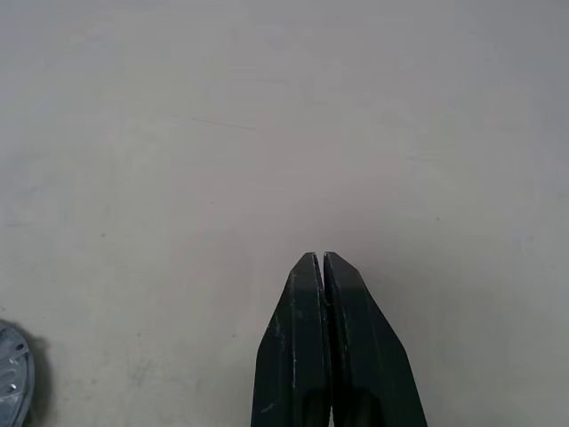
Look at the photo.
<question>Depth to the spot at (156, 344), please. Answer in centimeters.</question>
<answer>The spot at (156, 344) sits about 12.5 centimeters away.</answer>
<question>Based on this photo, what's the distance between the spot at (101, 341) and the spot at (98, 207) in centimeters?</question>
<answer>Best guess: 6.7 centimeters.</answer>
<question>From the camera's point of view, is the spot at (348, 342) or the spot at (98, 207) farther away?</question>
<answer>My answer is the spot at (98, 207).</answer>
<question>how far is it the spot at (380, 370) to the spot at (28, 382)
Answer in centimeters.</question>
<answer>Looks like 11.9 centimeters.</answer>
<question>Is the spot at (101, 341) in excess of 18 centimeters from the lens? Reply YES or NO.</question>
<answer>NO</answer>
